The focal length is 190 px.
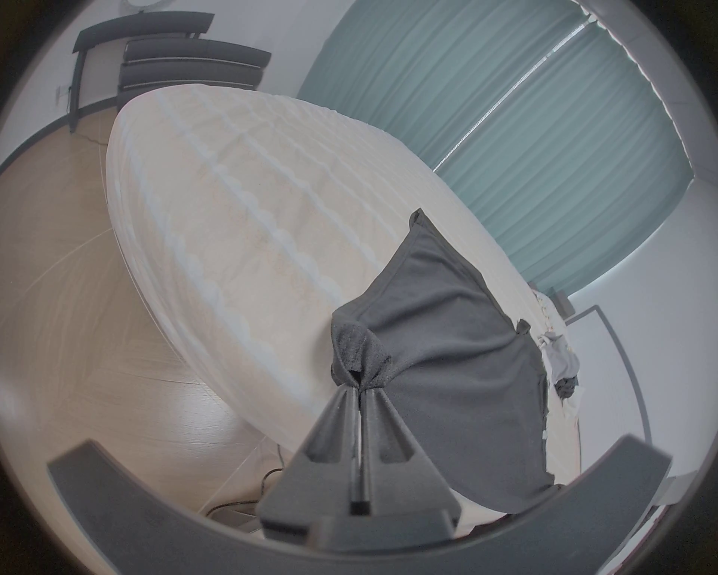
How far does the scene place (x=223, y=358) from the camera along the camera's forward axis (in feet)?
0.445

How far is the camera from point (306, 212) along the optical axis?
196mm

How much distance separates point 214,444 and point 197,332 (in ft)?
1.343

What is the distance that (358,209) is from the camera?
0.854 feet

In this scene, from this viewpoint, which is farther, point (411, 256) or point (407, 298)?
point (411, 256)

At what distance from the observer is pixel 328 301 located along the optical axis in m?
0.159

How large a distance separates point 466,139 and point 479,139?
0.311ft

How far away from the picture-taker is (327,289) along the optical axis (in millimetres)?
165

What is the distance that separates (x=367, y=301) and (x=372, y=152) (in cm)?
52.6

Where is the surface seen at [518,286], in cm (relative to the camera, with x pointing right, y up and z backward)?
(82.1, 0.6, -81.5)

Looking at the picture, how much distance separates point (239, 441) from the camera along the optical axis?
343 millimetres

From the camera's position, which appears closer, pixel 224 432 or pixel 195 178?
pixel 195 178

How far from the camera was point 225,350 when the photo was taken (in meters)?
0.129

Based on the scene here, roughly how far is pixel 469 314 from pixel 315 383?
266 millimetres

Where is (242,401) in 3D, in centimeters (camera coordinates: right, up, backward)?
(-11.7, -11.6, -16.3)

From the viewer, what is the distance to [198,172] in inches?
5.62

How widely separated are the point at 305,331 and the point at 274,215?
0.372 ft

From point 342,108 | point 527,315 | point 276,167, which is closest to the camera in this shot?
point 276,167

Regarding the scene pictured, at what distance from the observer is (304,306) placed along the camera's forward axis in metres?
0.146

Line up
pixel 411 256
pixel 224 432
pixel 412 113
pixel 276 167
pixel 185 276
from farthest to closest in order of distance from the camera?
1. pixel 412 113
2. pixel 224 432
3. pixel 411 256
4. pixel 276 167
5. pixel 185 276

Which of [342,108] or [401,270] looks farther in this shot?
[342,108]

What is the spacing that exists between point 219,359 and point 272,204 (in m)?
0.152

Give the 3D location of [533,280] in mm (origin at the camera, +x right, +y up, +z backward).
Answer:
(1633, 66, -1417)
